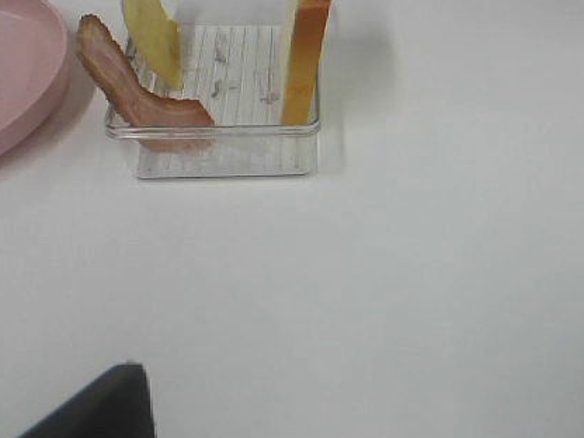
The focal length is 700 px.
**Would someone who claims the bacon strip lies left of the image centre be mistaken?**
no

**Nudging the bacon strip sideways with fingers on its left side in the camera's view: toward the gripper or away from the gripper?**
toward the gripper

